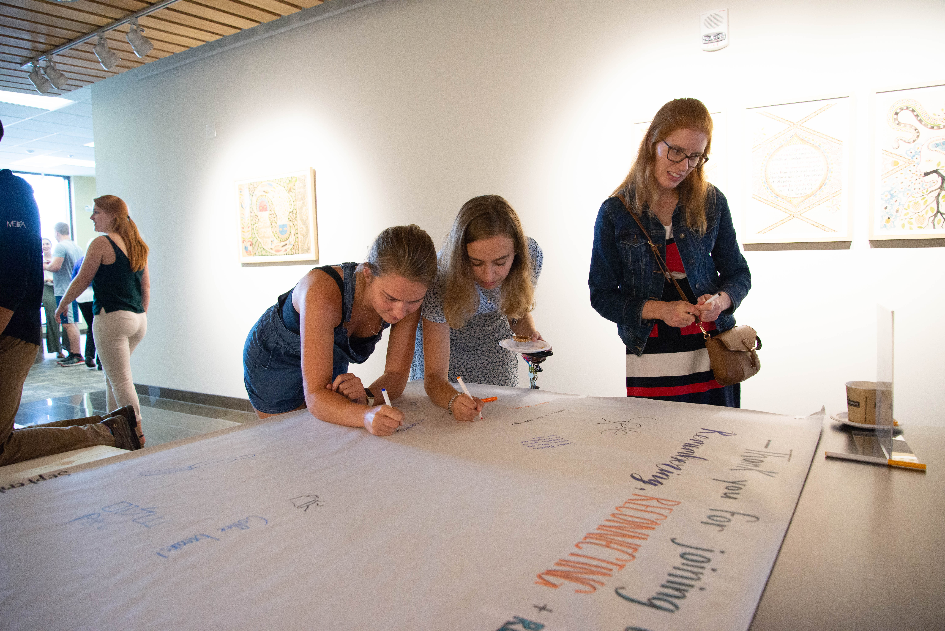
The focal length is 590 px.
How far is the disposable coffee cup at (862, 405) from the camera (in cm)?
131.6
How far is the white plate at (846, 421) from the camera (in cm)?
134.7
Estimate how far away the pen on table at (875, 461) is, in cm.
111.4
